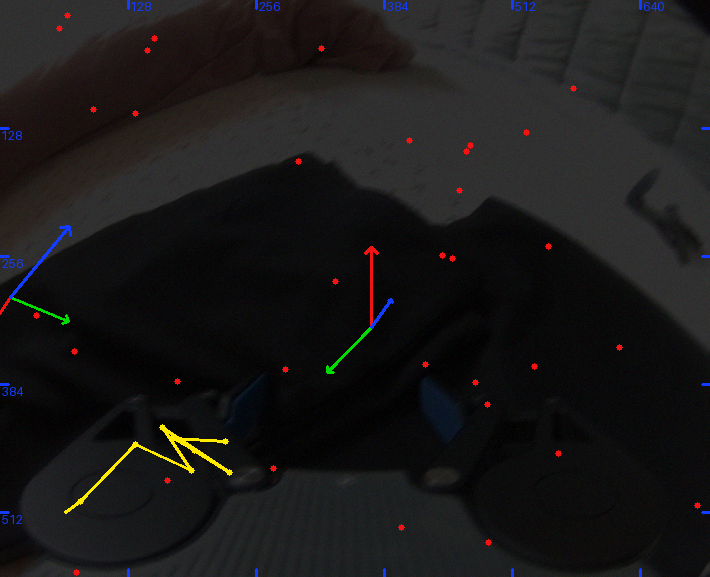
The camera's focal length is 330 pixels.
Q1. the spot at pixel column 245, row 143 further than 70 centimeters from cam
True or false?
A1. False.

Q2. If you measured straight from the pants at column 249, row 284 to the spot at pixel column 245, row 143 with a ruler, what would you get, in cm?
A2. 20.8 centimeters.

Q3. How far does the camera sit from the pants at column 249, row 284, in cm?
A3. 17.9 centimeters.

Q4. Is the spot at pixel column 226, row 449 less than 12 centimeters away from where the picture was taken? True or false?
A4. True.

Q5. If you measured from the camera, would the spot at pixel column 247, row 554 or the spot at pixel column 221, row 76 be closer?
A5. The spot at pixel column 247, row 554.

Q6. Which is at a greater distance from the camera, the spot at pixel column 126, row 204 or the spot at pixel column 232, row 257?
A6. The spot at pixel column 126, row 204.

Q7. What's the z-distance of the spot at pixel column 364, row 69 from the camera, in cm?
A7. 48.6 centimeters.

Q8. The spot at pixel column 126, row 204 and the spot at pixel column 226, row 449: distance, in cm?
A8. 28.1 centimeters.

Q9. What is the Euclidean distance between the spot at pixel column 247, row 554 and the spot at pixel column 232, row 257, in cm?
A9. 17.6 centimeters.

